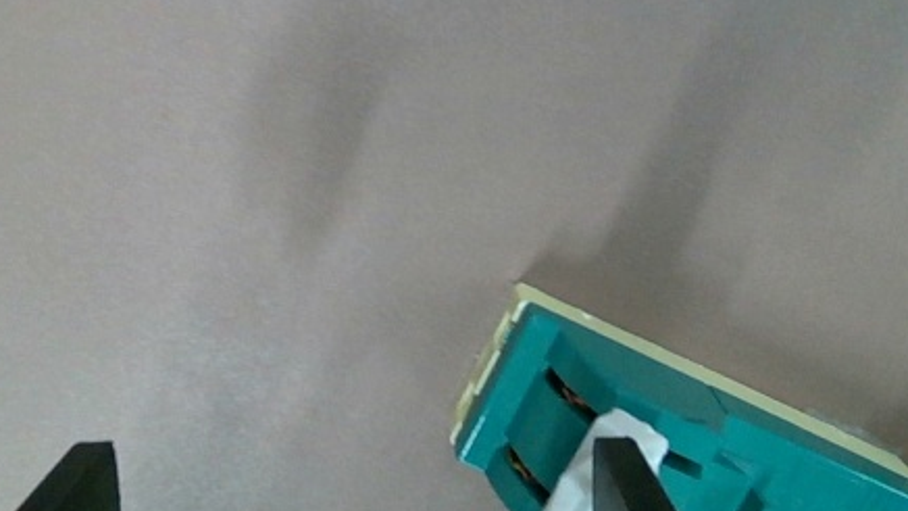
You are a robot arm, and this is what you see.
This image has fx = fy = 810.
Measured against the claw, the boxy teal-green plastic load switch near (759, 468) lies right.
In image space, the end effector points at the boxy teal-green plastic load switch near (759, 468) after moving down.
